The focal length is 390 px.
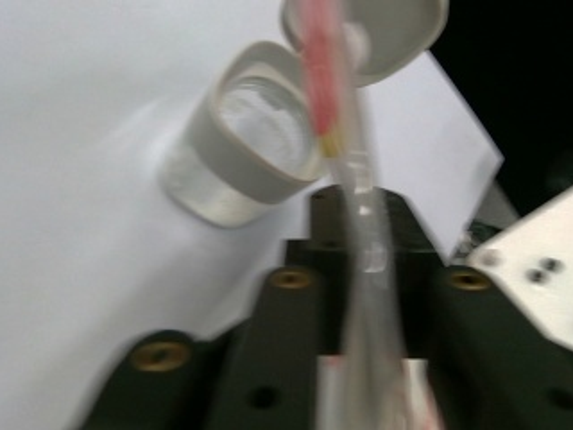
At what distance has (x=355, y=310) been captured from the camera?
8.5 centimetres

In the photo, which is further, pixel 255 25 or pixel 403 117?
pixel 403 117

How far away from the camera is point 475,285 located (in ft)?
0.236

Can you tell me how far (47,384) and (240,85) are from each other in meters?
0.192

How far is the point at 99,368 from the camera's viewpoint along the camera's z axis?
0.736 ft

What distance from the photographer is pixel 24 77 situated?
0.802ft

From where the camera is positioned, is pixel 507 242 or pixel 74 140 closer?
pixel 507 242

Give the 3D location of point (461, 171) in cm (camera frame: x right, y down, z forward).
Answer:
(20.4, -5.1, 43.9)

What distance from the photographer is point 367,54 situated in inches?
8.35

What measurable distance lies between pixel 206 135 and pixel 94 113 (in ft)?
0.362

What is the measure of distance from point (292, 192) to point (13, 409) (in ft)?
0.579

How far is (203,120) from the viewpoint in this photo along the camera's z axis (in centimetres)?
19.3

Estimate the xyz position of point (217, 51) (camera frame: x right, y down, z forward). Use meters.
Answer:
(-0.055, -0.133, 0.319)

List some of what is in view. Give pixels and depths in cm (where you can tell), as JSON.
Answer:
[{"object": "bag", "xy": [366, 269], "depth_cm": 8.4}, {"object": "small clear jar", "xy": [240, 153]}]

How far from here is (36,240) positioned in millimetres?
226

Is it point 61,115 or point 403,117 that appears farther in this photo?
point 403,117

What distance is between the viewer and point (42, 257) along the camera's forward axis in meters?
0.225

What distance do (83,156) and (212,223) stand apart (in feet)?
0.293
